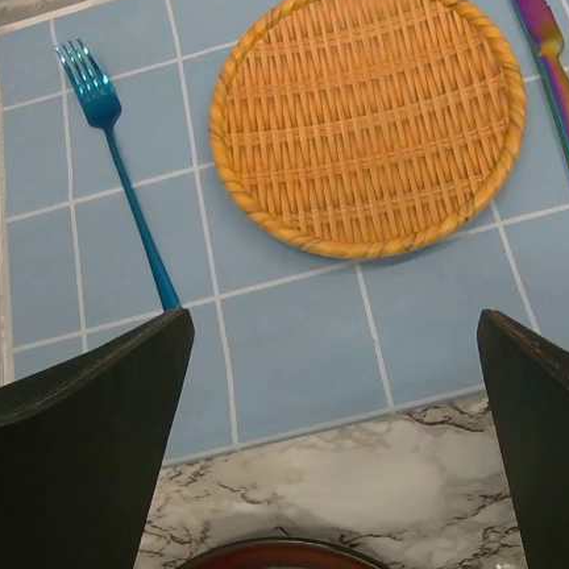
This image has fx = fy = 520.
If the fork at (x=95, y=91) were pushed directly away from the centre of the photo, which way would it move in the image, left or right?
Left
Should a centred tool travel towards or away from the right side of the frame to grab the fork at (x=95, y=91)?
Away from
